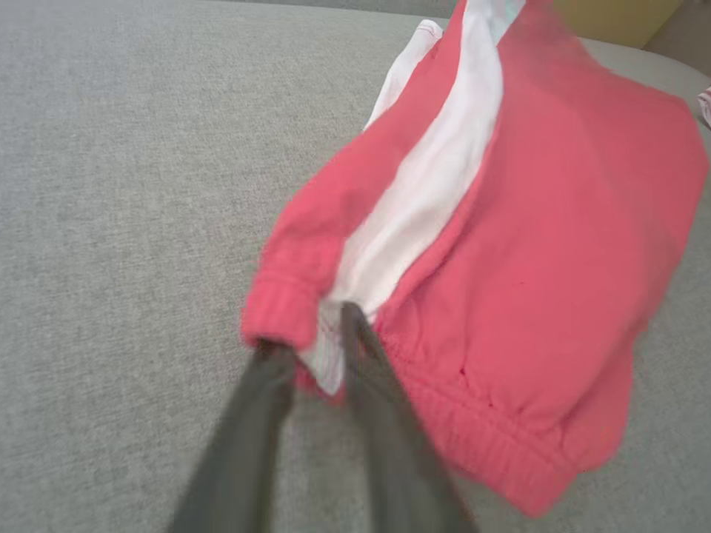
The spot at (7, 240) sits 4.6 in from the camera.
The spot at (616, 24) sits 23.4 in from the camera.
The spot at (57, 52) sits 7.1 in from the camera.
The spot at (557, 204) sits 7.0 in from the camera.
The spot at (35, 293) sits 4.3 in from the camera.
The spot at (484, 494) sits 4.8 in from the camera.
